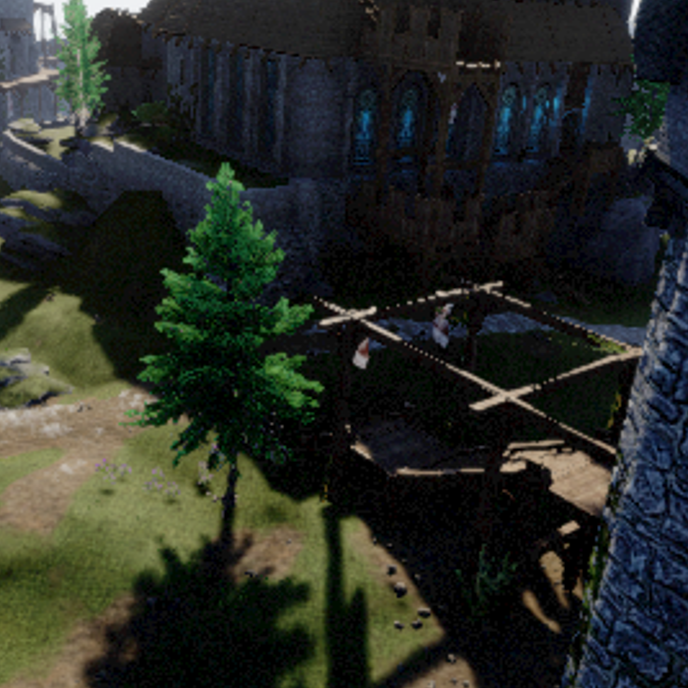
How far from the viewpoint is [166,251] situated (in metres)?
42.2

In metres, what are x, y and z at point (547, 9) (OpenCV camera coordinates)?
(12.23, -20.21, 49.89)

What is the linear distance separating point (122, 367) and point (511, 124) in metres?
27.7

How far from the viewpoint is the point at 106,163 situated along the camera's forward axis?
48711mm

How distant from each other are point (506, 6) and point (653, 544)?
43957mm

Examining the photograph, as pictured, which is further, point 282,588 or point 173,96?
point 173,96

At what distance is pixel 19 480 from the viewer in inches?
1099

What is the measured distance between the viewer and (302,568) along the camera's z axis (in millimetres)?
24231

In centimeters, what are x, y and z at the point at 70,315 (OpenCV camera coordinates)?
(-1386, -146, 4145)

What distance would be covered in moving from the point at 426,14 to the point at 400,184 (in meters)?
10.6

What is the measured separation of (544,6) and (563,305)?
18.2 meters

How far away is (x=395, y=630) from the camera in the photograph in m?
22.3

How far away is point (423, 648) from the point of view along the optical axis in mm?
21881

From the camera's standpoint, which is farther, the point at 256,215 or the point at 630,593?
the point at 256,215

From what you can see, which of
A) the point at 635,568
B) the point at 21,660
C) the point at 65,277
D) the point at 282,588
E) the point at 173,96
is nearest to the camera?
the point at 635,568

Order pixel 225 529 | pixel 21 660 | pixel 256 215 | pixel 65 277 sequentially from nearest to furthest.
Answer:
pixel 21 660 → pixel 225 529 → pixel 256 215 → pixel 65 277

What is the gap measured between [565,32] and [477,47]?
15.6m

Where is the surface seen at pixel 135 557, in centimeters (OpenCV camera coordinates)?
(-621, 634, 2438)

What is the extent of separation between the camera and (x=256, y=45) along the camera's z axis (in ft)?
137

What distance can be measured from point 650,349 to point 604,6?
150 ft

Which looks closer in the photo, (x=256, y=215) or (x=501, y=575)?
(x=501, y=575)

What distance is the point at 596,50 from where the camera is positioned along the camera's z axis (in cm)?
5202

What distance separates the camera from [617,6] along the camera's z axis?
56.7 metres
